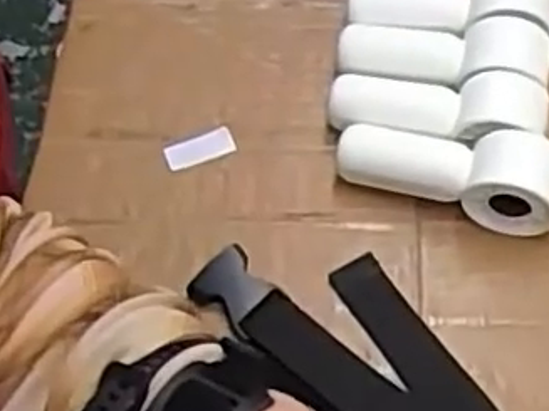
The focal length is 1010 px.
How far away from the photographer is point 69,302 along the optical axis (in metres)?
0.378

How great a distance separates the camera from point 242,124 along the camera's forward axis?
0.530 metres

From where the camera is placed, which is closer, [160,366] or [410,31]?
[160,366]

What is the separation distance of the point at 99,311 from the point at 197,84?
0.198 m

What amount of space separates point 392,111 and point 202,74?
4.29 inches

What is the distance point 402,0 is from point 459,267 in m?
0.151

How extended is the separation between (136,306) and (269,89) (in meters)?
0.200

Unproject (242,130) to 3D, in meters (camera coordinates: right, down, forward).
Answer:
(-0.017, -0.040, 0.529)

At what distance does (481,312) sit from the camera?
0.479m

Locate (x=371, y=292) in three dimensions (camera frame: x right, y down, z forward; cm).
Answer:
(4.7, 4.2, 48.5)

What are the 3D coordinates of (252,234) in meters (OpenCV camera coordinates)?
(-0.011, 0.014, 0.504)

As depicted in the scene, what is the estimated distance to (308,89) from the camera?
54.1 centimetres

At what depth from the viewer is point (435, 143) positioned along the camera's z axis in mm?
492

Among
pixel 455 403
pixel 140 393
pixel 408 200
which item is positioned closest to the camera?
pixel 140 393

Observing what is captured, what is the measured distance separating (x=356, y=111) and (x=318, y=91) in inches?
1.57

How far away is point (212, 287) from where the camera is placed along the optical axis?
0.472 m

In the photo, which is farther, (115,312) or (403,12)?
(403,12)

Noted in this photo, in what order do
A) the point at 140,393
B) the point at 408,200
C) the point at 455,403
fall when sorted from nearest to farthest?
the point at 140,393 < the point at 455,403 < the point at 408,200

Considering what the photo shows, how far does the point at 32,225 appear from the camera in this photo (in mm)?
409

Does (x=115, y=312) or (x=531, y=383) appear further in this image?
(x=531, y=383)

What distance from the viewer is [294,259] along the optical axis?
49.5 cm

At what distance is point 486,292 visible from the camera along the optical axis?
48.5cm
